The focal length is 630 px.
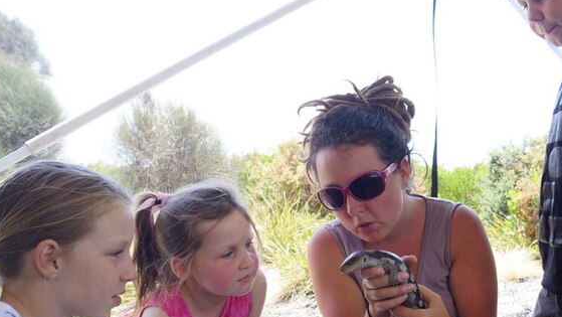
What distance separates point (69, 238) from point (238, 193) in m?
0.91

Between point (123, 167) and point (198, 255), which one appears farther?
point (123, 167)

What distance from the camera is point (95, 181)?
2.03m

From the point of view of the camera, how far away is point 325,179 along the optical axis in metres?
2.27

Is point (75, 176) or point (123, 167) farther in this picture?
point (123, 167)

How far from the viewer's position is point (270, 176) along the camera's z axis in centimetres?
1128

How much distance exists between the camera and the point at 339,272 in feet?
7.46

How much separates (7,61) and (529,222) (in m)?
11.2

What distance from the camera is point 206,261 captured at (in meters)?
2.45

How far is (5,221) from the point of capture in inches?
74.8

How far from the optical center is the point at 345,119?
7.38 feet

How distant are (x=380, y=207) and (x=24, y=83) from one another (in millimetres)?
13053

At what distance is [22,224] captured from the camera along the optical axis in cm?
189

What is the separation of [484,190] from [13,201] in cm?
1014

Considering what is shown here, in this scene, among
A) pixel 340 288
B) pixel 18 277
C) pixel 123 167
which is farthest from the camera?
pixel 123 167

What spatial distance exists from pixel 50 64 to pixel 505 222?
11.6 metres

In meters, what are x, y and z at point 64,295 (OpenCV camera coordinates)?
(-0.64, 0.41, 1.92)

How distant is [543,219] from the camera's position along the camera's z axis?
2.52 metres

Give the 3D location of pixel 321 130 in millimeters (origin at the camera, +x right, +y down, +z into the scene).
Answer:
(147, -101, 2304)

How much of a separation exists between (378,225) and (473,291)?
0.40m

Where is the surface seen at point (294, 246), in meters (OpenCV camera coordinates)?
(0.19, 1.24, 8.94)

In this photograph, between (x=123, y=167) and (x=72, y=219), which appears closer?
(x=72, y=219)

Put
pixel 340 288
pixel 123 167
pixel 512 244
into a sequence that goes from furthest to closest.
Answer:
pixel 123 167, pixel 512 244, pixel 340 288
